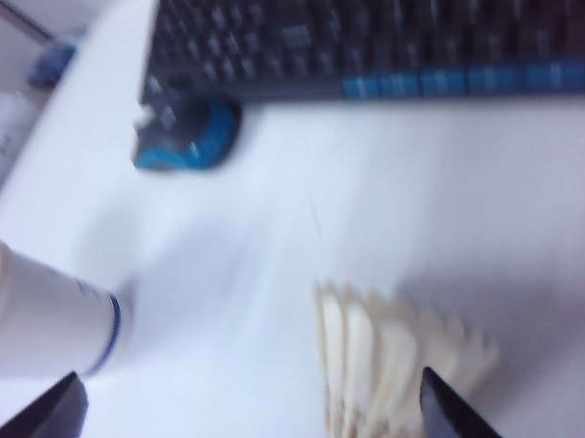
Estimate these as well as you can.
Please find the distance between the keyboard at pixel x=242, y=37 and the gripper's fingertips. Use mm.
about 266 millimeters
